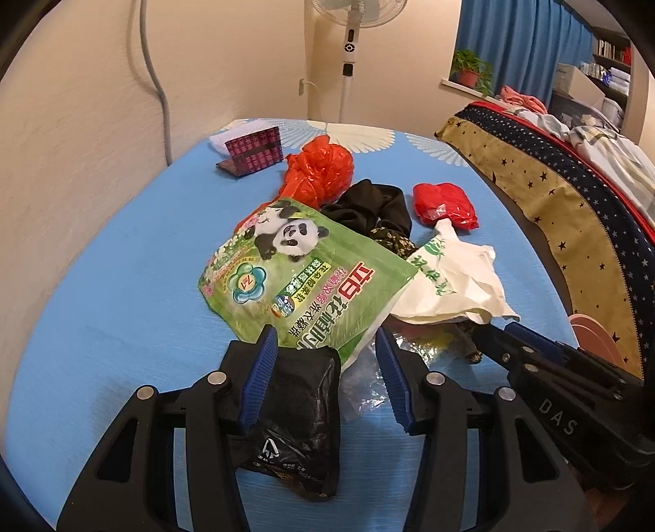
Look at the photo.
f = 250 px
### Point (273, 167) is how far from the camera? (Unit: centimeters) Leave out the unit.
30.1

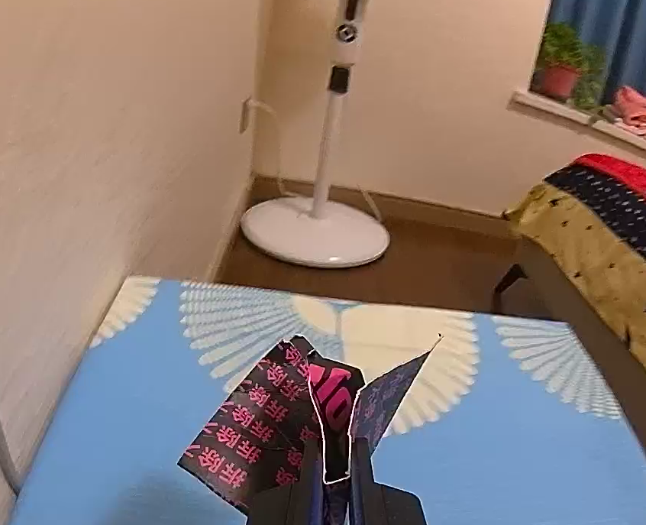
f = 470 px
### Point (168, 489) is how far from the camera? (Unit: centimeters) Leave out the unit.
24.4

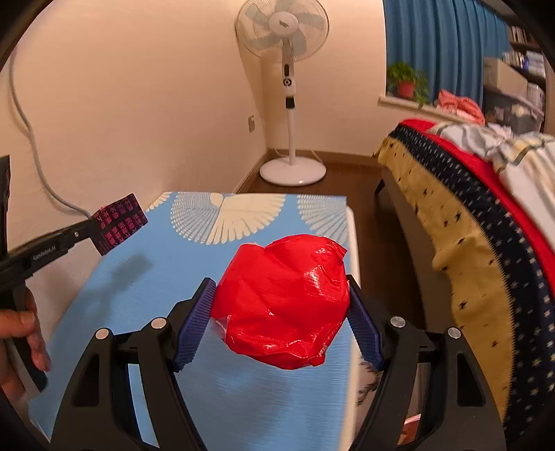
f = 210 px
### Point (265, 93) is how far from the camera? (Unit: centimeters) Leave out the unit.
116.6

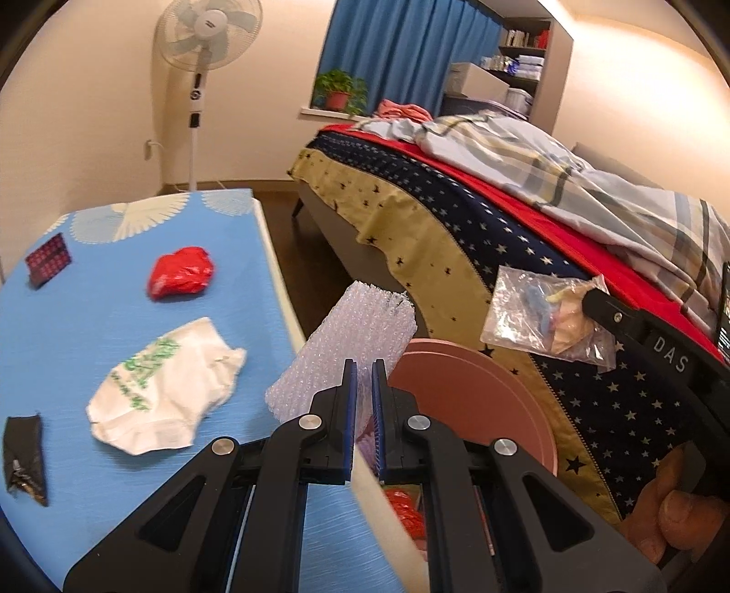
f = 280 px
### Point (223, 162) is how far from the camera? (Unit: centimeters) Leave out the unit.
122.6

